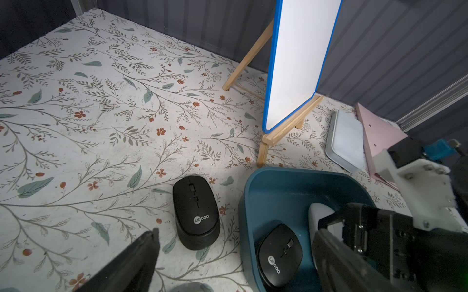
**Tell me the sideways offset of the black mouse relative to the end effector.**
left 2.0 in

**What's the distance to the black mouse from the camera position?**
approx. 8.7 in

